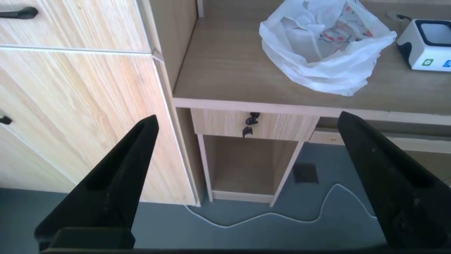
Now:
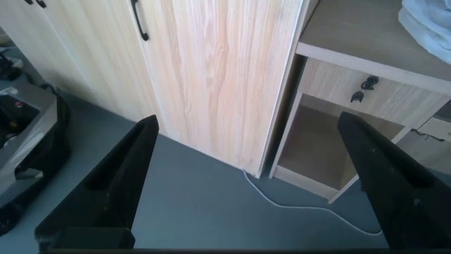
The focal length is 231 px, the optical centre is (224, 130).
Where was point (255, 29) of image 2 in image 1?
[123, 95]
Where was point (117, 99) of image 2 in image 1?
[13, 178]
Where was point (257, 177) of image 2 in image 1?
[198, 206]
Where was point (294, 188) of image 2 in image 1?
[236, 204]
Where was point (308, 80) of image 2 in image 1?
[200, 125]
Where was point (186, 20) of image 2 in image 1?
[45, 98]
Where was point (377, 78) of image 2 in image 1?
[257, 112]
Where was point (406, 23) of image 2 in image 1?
[268, 53]
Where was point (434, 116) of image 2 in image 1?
[315, 129]
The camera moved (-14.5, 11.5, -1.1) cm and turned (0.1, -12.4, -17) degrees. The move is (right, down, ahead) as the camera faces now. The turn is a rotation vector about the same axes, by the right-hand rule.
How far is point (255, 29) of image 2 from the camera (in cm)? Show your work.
Match in image 1: (123, 95)
Lens distortion: small
Corrected for the turn = (123, 95) rotated by (-0.1, 12.4, 17) degrees = (191, 78)
Disparity in x = 191 − 255 = -64 px
Pixels from centre = 191 − 224 = -33 px
Depth = (focal length × move right − pixels from centre × move ahead) ÷ disparity = (231 × (-14.5) − (-33) × (-1.1)) ÷ (-64) = (-3349.5 − 36.3) ÷ (-64) = -3385.8 ÷ (-64) = 52.9 cm
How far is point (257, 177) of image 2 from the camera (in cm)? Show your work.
Match in image 1: (198, 206)
Lens distortion: small
Corrected for the turn = (198, 206) rotated by (-0.1, 12.4, 17) degrees = (226, 202)
Disparity in x = 226 − 257 = -31 px
Pixels from centre = 226 − 224 = 2 px
Depth = (focal length × move right − pixels from centre × move ahead) ÷ disparity = (231 × (-14.5) − 2 × (-1.1)) ÷ (-31) = (-3349.5 − (-2.2)) ÷ (-31) = -3347.3 ÷ (-31) = 108.0 cm
